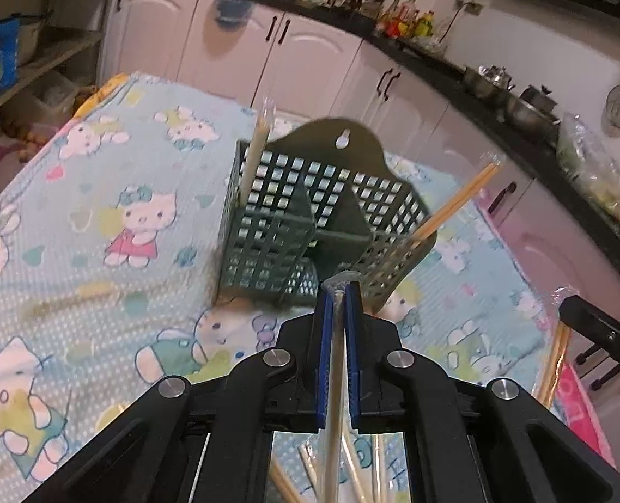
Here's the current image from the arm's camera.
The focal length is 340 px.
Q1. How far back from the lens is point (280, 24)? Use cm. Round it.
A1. ~128 cm.

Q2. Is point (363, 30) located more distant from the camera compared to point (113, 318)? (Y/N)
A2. Y.

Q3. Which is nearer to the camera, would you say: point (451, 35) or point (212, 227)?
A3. Point (212, 227).

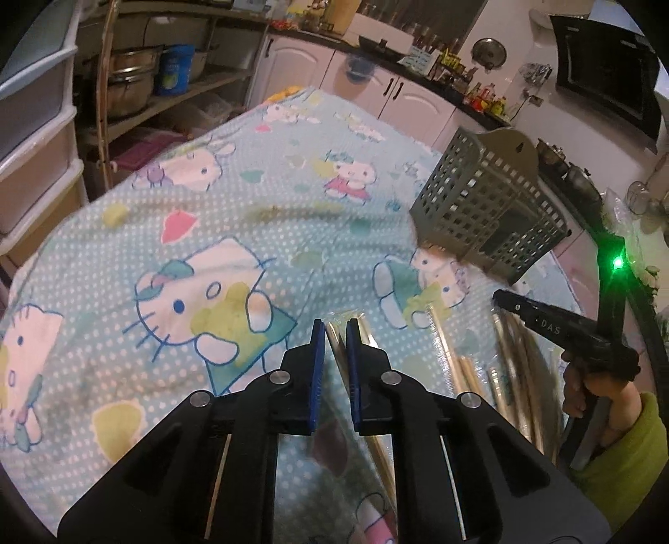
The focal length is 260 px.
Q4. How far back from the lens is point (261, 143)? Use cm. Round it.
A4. ~28 cm.

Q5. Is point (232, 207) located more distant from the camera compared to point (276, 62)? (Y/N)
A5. N.

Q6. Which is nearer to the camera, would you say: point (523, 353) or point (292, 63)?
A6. Point (523, 353).

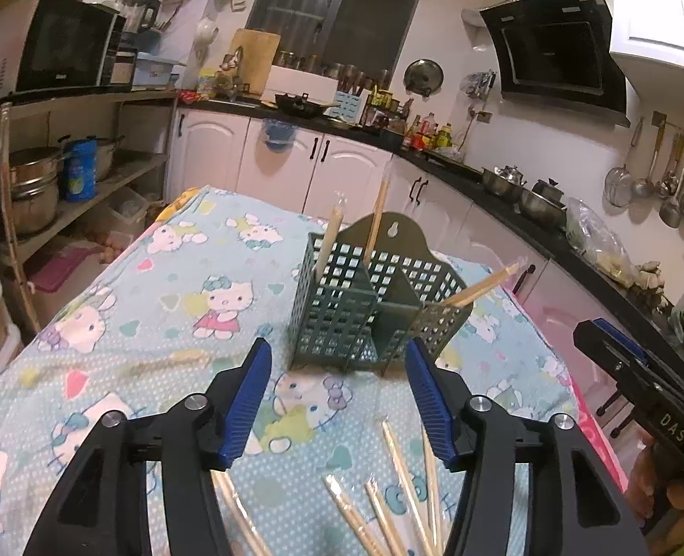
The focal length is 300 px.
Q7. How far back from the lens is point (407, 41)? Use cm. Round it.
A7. ~167 cm.

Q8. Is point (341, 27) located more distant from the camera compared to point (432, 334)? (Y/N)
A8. Y.

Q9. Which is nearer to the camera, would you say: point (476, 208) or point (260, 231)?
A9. Point (260, 231).

